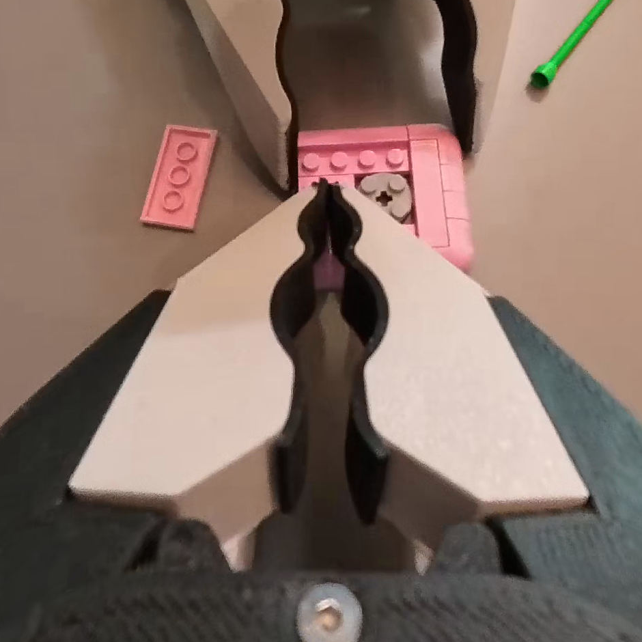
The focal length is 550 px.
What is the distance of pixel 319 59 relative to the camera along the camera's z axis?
0.17 meters

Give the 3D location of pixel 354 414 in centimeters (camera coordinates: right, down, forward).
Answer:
(0.5, 1.2, 7.7)

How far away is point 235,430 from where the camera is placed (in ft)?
0.24

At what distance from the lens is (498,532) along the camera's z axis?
0.07 metres

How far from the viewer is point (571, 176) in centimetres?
15.6

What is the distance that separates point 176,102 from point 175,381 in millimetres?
119

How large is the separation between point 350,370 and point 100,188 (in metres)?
0.09

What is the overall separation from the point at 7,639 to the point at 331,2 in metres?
0.18

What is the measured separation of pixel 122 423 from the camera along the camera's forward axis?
0.08 metres

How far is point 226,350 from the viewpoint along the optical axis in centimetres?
8.6

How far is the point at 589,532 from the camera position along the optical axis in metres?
0.06

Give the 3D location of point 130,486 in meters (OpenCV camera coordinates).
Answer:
(-0.022, 0.019, 0.069)

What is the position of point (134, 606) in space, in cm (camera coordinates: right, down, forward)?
(-1.7, 2.6, 5.5)

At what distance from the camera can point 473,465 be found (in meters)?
0.07

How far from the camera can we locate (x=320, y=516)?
14.7 cm
